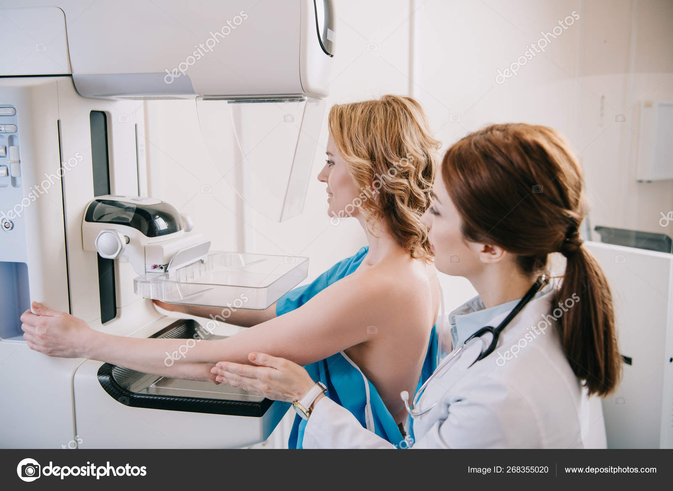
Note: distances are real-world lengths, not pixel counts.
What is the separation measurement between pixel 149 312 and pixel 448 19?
5.04 ft

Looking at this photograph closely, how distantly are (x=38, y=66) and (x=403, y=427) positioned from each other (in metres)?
1.19

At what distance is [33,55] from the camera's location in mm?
946

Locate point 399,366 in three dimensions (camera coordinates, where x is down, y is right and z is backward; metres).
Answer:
(0.28, 0.14, -1.04)

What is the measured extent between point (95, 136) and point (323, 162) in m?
1.15

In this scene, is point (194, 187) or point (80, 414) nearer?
point (80, 414)

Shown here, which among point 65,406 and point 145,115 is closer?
point 65,406

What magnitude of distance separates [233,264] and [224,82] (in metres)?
0.46

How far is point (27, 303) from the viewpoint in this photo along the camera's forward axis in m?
1.03

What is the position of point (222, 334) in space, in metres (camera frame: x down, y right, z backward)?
(0.38, -0.49, -1.96)

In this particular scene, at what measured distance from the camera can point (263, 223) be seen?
189 centimetres

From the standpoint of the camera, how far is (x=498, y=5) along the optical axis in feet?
5.96

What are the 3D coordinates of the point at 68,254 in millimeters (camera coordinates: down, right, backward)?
(19, -576, -986)

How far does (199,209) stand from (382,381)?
116cm

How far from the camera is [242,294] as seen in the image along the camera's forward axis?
912 mm

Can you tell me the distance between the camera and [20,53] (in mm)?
950

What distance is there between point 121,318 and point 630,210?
2.01 meters

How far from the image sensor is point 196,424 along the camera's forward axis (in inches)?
36.7

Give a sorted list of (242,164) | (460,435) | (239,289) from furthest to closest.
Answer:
(242,164) > (239,289) > (460,435)

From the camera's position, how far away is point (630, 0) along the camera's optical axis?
1786 millimetres

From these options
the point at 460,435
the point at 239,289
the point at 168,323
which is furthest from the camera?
the point at 168,323

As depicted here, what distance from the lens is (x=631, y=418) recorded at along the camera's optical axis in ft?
5.00
